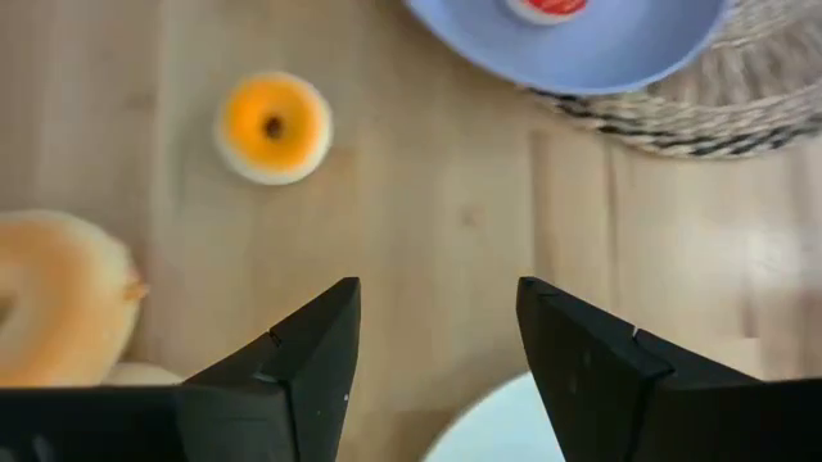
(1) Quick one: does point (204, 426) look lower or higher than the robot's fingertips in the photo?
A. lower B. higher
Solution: A
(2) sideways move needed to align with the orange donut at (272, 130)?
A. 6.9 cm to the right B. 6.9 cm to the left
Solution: B
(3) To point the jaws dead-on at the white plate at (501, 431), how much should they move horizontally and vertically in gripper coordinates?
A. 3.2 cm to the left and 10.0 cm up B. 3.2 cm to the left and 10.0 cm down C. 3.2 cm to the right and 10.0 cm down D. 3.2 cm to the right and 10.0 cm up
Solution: C
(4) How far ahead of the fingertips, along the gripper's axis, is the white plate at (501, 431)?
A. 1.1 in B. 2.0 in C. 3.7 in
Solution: B
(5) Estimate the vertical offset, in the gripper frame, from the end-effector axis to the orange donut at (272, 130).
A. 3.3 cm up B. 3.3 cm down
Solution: A
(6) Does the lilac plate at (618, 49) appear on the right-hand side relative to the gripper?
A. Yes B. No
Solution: A
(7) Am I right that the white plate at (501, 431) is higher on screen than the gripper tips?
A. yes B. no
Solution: B
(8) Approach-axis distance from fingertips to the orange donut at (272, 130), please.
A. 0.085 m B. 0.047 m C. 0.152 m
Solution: A
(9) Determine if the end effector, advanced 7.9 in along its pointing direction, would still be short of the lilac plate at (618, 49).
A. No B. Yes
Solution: A
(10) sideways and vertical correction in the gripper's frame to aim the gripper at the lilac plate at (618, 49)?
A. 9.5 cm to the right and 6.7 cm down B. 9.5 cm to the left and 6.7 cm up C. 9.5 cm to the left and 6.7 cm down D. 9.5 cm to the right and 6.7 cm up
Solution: D
